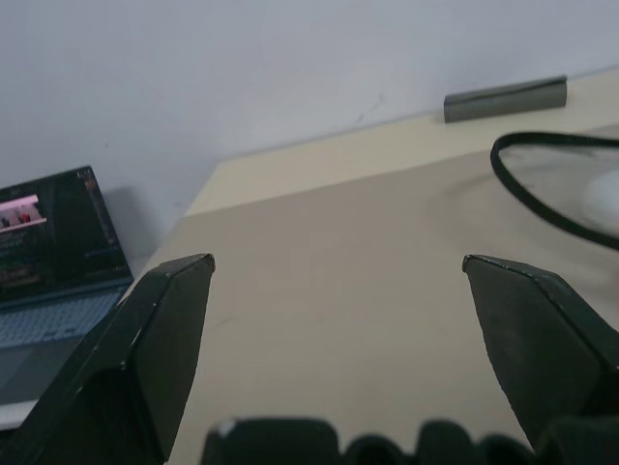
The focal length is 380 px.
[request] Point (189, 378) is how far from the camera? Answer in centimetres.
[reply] Approximately 8.3 cm
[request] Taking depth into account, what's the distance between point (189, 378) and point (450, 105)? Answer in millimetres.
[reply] Approximately 648 mm
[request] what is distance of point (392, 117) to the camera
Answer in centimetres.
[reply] Approximately 72.0 cm
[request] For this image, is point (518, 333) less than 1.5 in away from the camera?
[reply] No
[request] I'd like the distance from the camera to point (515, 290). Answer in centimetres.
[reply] Approximately 8.0 cm
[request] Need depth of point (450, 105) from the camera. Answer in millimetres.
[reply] Approximately 625 mm
